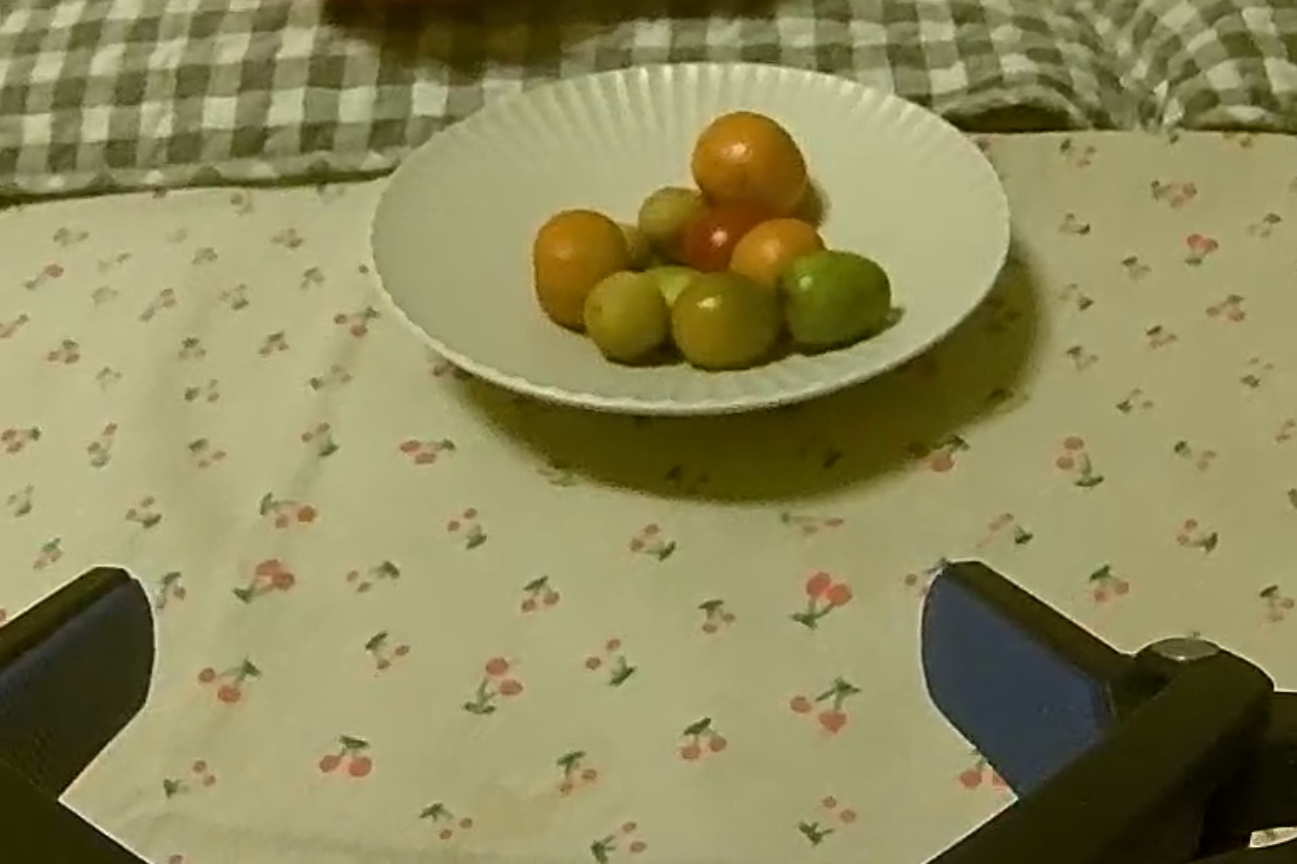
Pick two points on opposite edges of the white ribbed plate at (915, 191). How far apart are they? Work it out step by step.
True size ≈ 21.2 cm
Opposite edges: (374, 262), (1008, 216)
Size in the image = sqrt((1008 - 374)^2 + (262 - 216)^2) = 636 px
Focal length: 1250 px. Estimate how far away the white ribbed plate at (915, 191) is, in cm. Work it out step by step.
Distance from the camera = focal length * true size / size in the image = 1250 * 21.2 / 636 = 41.7 cm
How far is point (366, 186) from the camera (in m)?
0.53
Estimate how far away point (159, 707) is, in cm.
31.1
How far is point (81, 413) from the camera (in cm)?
42.0
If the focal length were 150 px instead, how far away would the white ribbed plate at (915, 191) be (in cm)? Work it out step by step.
Distance from the camera = focal length * true size / size in the image = 150 * 21.2 / 636 = 5.0 cm
